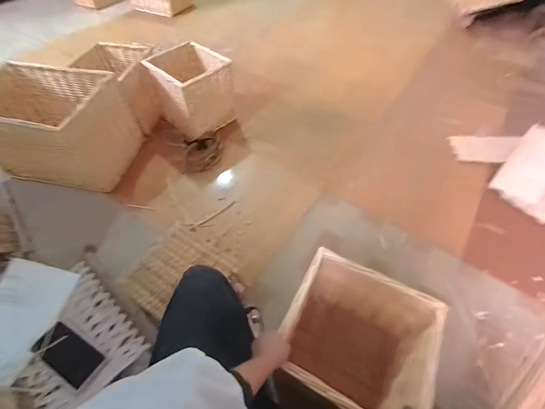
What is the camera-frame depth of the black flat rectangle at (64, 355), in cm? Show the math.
Edge pixels: (45, 334), (91, 374)
True span across the view ≈ 12.9 cm
Span in the image = √((91 - 45)² + (374 - 334)²) = 61 px
Focal length ≈ 270 px
Depth = focal length · true span / span in the image = 270 · 12.9 / 61 = 57.1 cm
